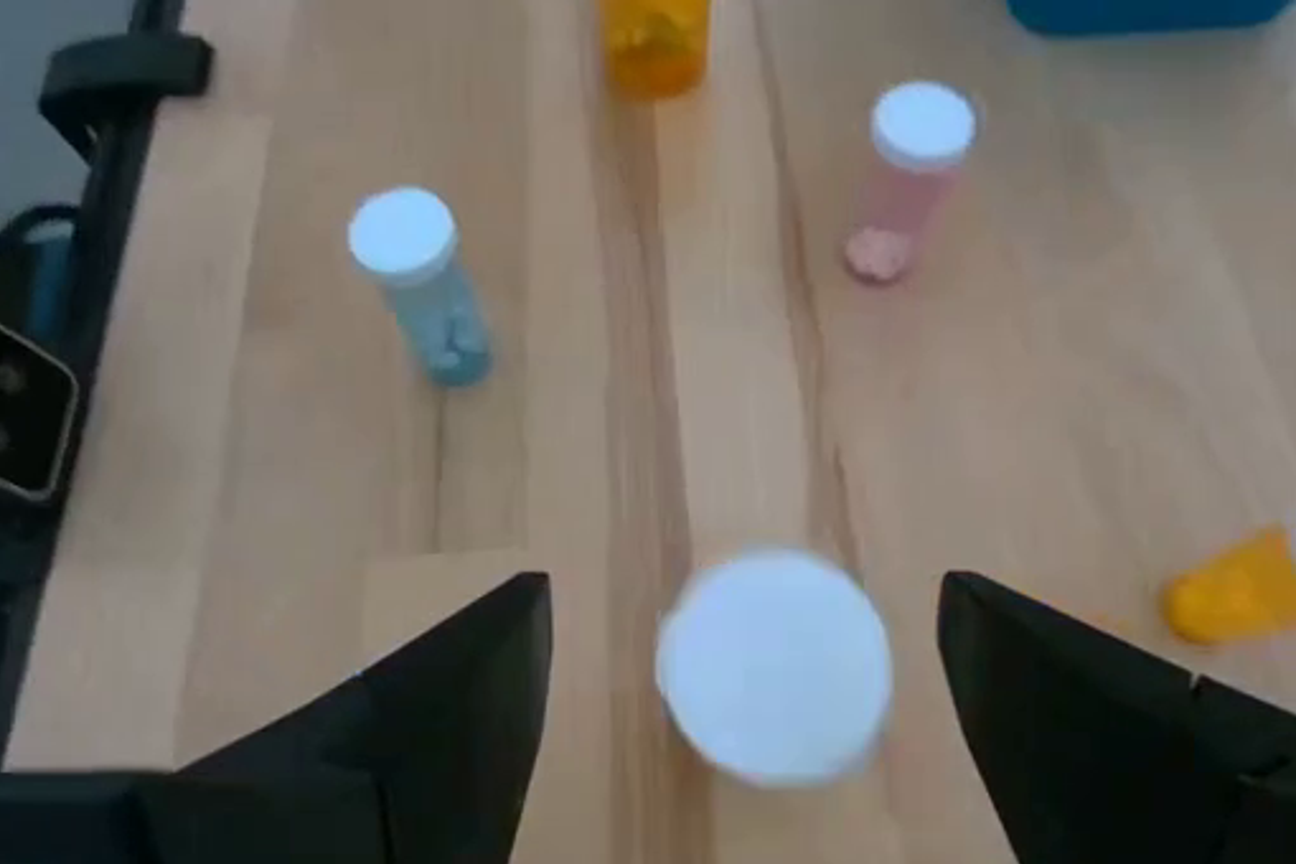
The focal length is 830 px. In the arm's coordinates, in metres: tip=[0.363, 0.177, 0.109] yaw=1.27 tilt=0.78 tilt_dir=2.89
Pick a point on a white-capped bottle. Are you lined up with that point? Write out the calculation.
White-capped bottle: at (776, 661)
Going straight down, the gripper lands at: (734, 669)
Gap right in the image ≈ 0.008 m
Gap up in the image ≈ 0.001 m
Image right, in the arm's axes = (cos(yaw), sin(yaw)) = (cos(1.27), sin(1.27)) = (0.296, 0.955)
Image up, in the arm's axes = (-sin(yaw), cos(yaw)) = (-0.955, 0.296)
Move = gap right * image right + gap up * image up = 0.008 * (0.296, 0.955) + 0.001 * (-0.955, 0.296) = (0.001, 0.008) m
Target = tip + move = (0.363, 0.177) + (0.001, 0.008) = (0.364, 0.185) m
Distance to move = sqrt(0.001^2 + 0.008^2) = 0.008 m
Lined up (within 0.02 m)? 0.008 < 0.02, so yes
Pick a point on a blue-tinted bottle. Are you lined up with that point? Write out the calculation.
Blue-tinted bottle: at (418, 283)
Going straight down, the gripper lands at: (734, 669)
Gap right in the image ≈ -0.076 m
Gap up in the image ≈ 0.098 m
Image right, in the arm's axes = (cos(yaw), sin(yaw)) = (cos(1.27), sin(1.27)) = (0.296, 0.955)
Image up, in the arm's axes = (-sin(yaw), cos(yaw)) = (-0.955, 0.296)
Move = gap right * image right + gap up * image up = -0.076 * (0.296, 0.955) + 0.098 * (-0.955, 0.296) = (-0.116, -0.044) m
Target = tip + move = (0.363, 0.177) + (-0.116, -0.044) = (0.247, 0.133) m
Distance to move = sqrt((-0.116)^2 + (-0.044)^2) = 0.124 m
Lined up (within 0.02 m)? 0.124 >= 0.02, so no
